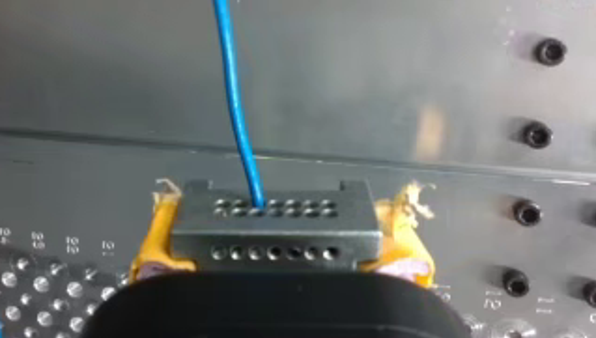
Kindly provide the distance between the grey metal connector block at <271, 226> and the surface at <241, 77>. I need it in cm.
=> 14 cm or so.
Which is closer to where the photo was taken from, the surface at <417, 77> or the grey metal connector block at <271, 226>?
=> The nearer one is the grey metal connector block at <271, 226>.
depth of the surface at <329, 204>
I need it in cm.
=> 12 cm from the camera.
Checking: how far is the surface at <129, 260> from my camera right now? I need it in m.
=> The depth is 0.27 m.
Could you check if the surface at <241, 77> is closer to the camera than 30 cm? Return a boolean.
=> true
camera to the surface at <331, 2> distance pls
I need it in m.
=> Its depth is about 0.22 m.
